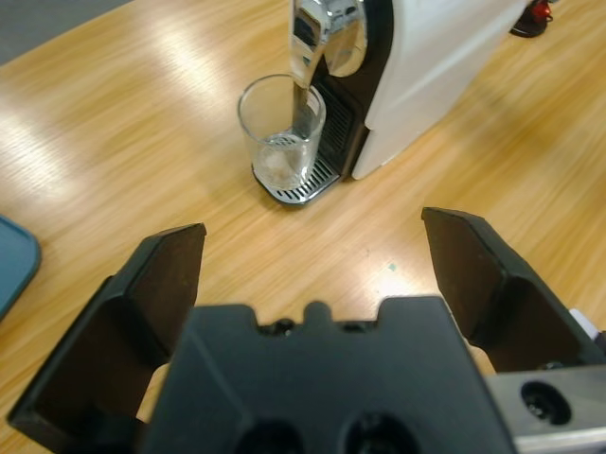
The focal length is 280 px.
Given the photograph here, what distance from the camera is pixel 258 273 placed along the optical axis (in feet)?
0.99

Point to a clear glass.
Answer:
(280,132)

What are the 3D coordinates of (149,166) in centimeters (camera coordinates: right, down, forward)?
(-18.4, -9.0, 32.4)

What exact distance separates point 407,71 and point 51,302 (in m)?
0.38

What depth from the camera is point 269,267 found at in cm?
30.4

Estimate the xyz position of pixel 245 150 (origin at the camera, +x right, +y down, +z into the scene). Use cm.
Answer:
(-7.7, -11.5, 34.1)

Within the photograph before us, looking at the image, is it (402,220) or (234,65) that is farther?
(234,65)

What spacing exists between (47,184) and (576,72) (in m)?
0.77

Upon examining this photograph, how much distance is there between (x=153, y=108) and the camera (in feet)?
1.14

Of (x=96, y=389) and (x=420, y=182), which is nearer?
(x=96, y=389)

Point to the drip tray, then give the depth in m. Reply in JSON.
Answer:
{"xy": [305, 188], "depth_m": 0.306}

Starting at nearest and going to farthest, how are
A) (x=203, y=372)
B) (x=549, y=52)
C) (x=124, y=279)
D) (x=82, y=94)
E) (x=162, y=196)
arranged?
(x=203, y=372) → (x=124, y=279) → (x=162, y=196) → (x=82, y=94) → (x=549, y=52)

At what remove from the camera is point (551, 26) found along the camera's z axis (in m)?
0.47

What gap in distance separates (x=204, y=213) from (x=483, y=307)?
292 millimetres

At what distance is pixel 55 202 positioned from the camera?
0.30 m

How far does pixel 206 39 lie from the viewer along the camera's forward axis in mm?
386

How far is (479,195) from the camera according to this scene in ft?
1.16

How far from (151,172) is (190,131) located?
6.9 centimetres

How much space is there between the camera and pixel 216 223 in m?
0.31
